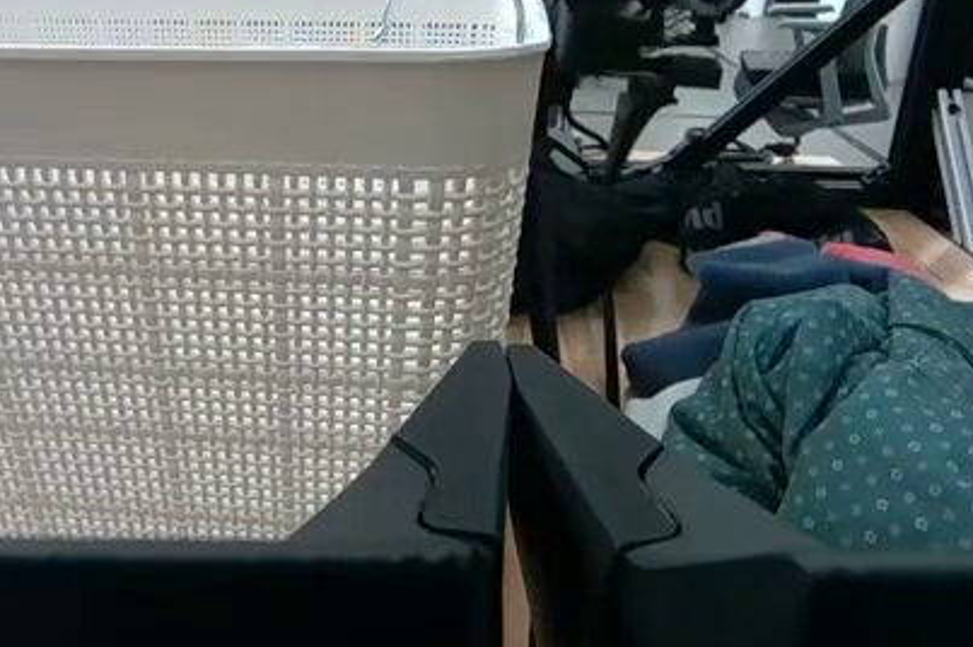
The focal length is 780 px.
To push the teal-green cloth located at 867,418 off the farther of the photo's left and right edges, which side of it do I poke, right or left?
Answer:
Right.
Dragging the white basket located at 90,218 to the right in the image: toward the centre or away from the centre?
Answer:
Toward the centre.
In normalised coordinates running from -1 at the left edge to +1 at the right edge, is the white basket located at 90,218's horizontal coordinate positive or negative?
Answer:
Negative.
